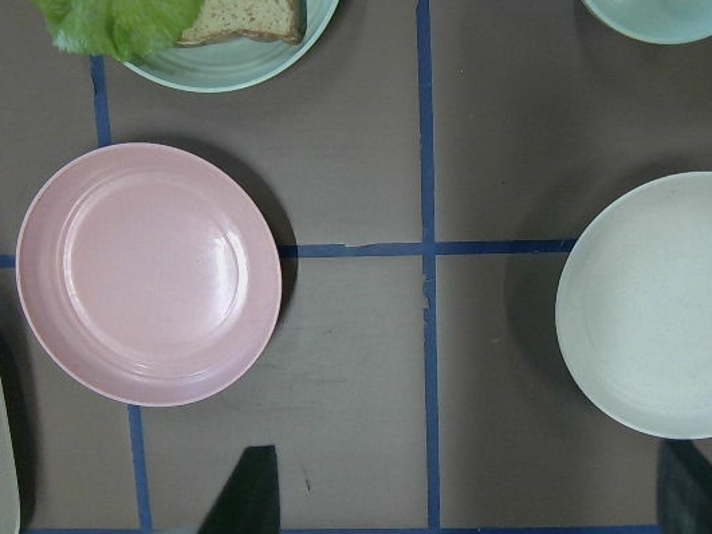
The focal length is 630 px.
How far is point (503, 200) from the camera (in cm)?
48.1
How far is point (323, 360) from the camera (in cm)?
50.9
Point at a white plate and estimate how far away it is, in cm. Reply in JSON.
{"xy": [696, 303], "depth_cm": 48.1}
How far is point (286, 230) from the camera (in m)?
0.492
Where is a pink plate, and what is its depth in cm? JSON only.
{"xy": [146, 275], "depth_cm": 49.4}
